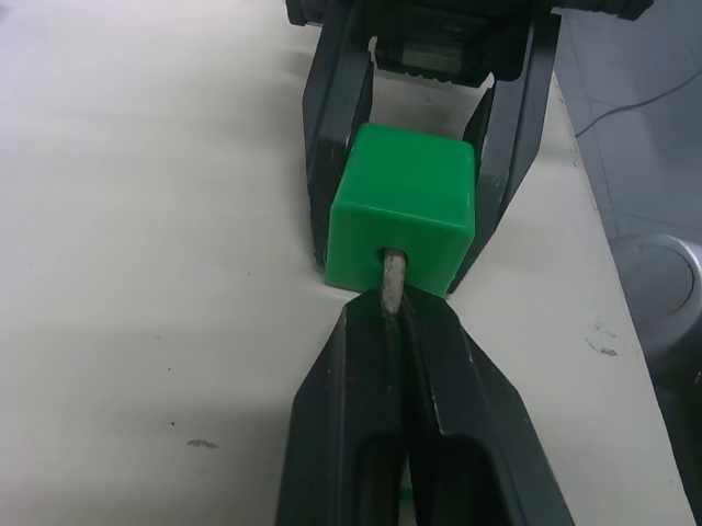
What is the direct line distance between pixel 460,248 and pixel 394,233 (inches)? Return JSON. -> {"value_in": 0.6}
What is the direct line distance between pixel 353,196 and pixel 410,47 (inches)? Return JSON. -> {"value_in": 2.5}
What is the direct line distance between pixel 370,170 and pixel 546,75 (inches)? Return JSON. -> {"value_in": 2.0}
